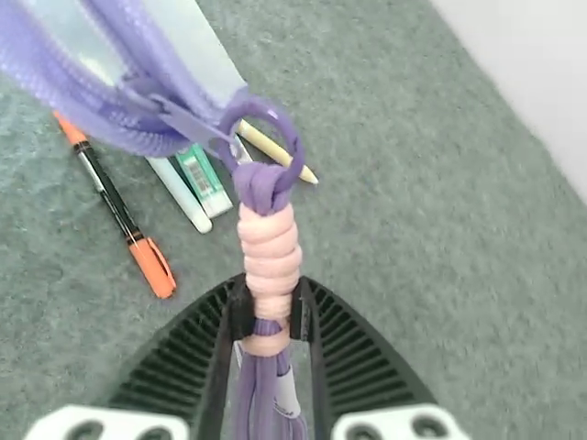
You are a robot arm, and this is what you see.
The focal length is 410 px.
[request] Which has the larger distance to the camera, point (402, 392) or the pencil near (277, 152)?
[reply] the pencil near (277, 152)
[request] So how far away from us is point (267, 261) in this picture?
[reply] about 4.6 inches
[request] What is the distance between the camera and point (341, 269)?
[reply] about 13.3 inches
[request] Range to point (184, 321)?
[reply] about 4.1 inches
